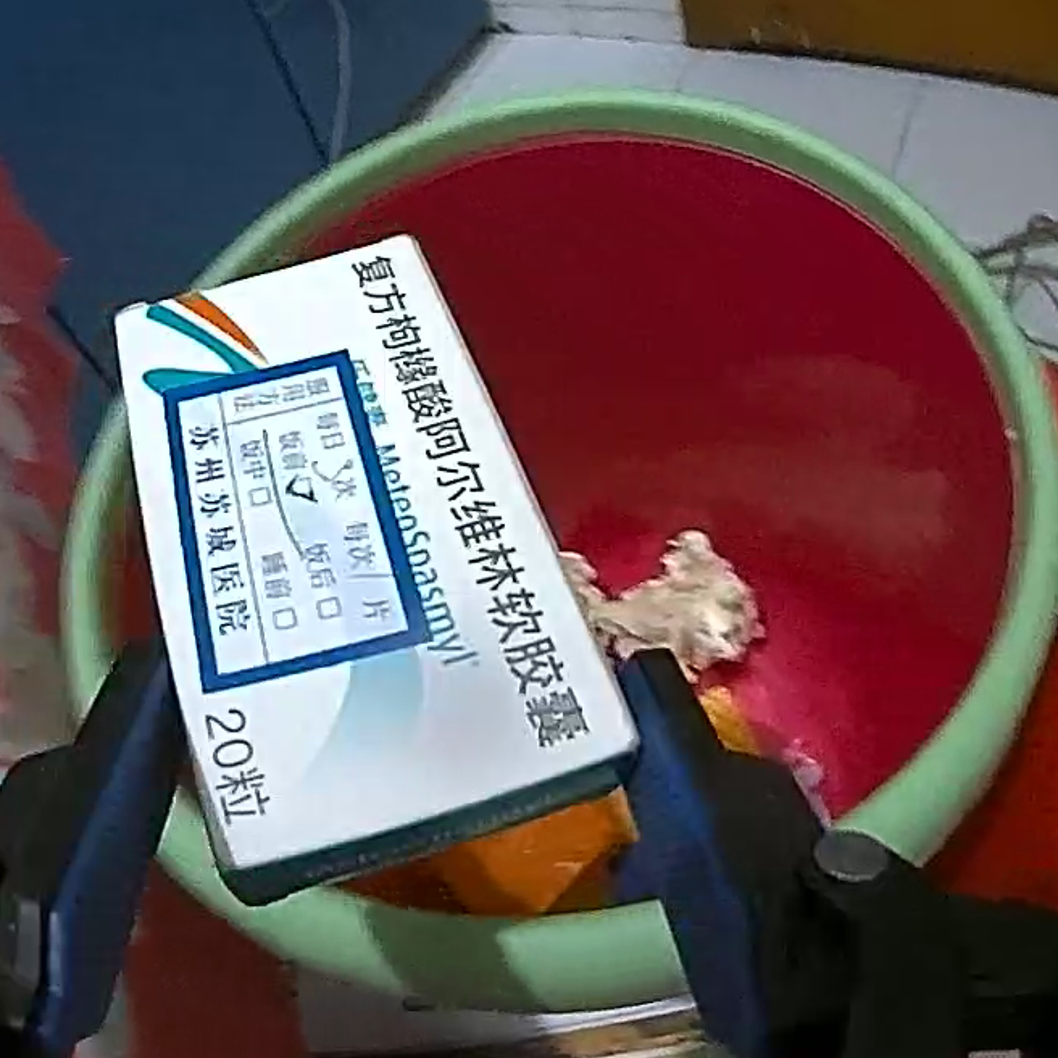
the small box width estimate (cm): 4.8
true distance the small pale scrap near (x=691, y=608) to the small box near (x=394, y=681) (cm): 32.4
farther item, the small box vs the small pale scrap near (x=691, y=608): small pale scrap
